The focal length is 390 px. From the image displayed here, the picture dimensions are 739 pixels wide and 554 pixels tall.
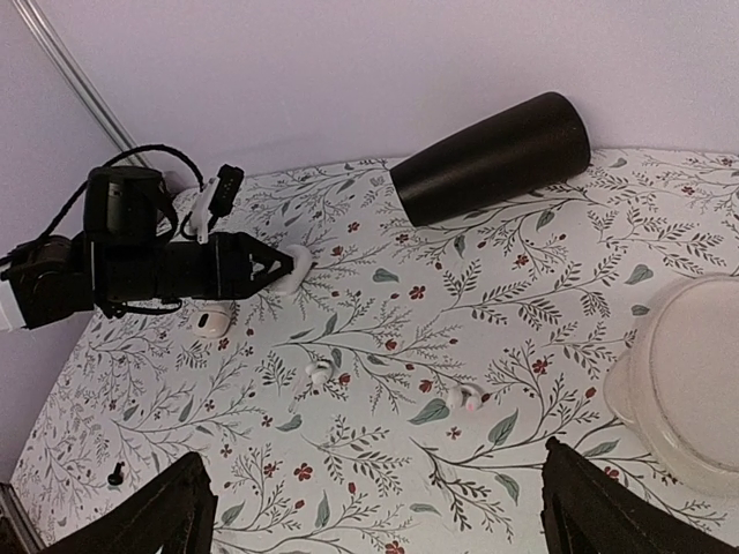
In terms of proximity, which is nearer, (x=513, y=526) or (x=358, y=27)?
(x=513, y=526)

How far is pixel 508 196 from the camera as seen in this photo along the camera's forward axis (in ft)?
1.300

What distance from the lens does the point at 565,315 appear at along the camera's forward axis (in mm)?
311

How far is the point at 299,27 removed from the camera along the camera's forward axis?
0.427 meters

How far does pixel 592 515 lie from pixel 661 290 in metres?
0.304

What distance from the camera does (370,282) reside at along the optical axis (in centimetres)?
41.7

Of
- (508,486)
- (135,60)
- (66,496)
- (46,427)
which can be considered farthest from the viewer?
(135,60)

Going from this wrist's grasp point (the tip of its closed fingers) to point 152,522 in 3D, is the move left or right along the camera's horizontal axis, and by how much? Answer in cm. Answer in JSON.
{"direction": "left", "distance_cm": 4.8}

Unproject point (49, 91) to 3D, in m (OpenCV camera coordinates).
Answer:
(-0.636, -0.362, 0.536)

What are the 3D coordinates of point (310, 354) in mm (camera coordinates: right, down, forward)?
(-61, 80, 386)

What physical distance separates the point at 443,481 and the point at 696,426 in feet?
0.621

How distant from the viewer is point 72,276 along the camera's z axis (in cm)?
26.2

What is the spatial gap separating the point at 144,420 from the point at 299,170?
448mm

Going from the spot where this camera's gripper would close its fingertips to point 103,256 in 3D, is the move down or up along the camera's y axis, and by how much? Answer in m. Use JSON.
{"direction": "up", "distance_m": 0.068}

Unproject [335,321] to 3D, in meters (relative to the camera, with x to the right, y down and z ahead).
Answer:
(-0.036, 0.048, 0.402)

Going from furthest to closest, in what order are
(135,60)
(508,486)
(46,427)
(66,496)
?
(135,60) → (46,427) → (66,496) → (508,486)

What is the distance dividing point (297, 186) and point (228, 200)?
226 mm

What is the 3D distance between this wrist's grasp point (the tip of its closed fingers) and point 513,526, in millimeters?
204

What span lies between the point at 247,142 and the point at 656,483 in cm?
70.0

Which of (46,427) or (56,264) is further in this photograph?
(46,427)

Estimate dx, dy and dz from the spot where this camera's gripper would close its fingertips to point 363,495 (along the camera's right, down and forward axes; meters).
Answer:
(-0.007, 0.121, 0.184)

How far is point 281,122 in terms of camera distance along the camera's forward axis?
22.36 inches

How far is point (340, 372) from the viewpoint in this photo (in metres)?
0.359

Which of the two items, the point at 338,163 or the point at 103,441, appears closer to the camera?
the point at 103,441

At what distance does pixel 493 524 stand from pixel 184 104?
72.2 centimetres

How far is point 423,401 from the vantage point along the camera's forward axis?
31.2 centimetres

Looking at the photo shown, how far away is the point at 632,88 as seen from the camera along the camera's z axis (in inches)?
13.48
